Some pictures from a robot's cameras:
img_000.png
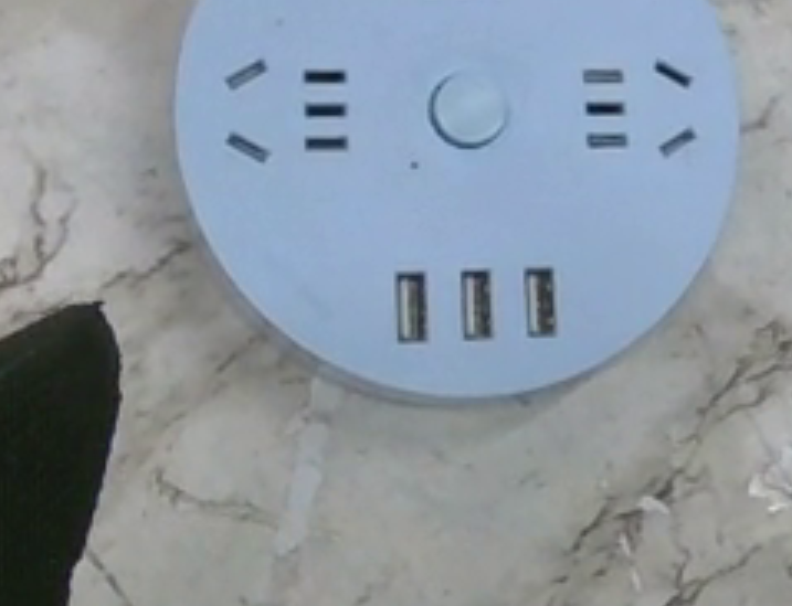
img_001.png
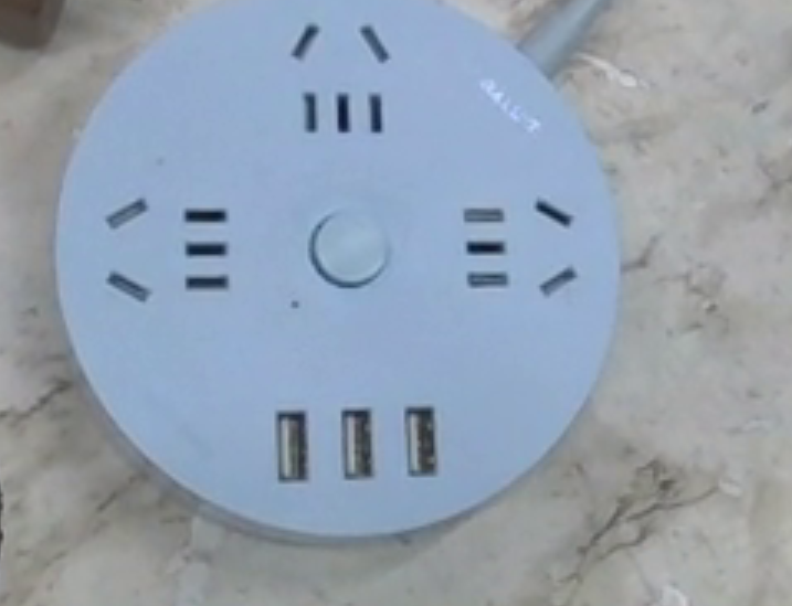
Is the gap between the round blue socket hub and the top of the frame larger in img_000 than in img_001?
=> no
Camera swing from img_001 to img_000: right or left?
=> left
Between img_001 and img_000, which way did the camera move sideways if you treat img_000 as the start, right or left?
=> right
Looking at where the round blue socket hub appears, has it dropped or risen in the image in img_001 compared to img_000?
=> dropped
